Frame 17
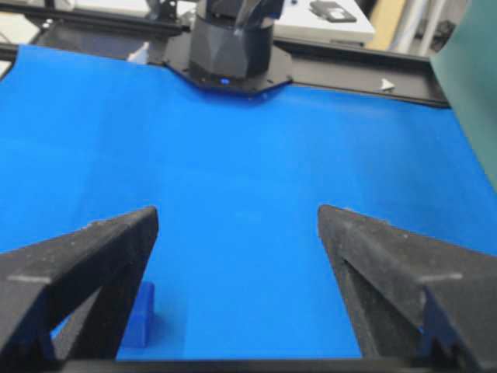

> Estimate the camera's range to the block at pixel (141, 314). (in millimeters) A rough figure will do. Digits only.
398
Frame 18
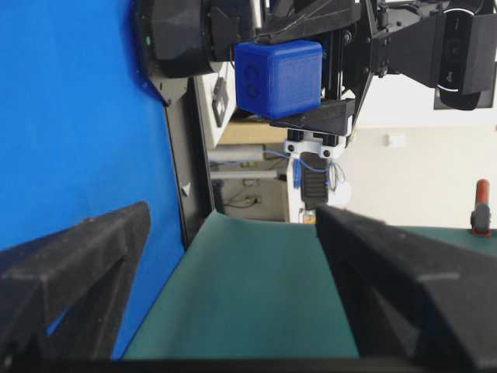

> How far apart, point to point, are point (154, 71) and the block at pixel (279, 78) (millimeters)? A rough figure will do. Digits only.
454
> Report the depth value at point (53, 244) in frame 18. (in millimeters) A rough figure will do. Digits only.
110
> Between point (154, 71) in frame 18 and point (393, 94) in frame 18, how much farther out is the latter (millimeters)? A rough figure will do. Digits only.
2255
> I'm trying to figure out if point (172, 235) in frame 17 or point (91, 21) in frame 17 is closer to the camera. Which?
point (172, 235) in frame 17
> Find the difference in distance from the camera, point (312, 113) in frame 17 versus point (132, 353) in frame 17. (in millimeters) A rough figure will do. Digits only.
318
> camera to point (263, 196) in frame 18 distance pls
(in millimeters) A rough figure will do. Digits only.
2720
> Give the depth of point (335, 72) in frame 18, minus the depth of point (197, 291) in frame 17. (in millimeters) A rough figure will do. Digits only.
-99
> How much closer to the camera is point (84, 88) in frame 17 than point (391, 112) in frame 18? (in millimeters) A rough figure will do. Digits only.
2297
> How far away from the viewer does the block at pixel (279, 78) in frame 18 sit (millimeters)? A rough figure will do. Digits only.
286
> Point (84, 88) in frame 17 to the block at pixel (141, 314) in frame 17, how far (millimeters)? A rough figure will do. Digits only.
403
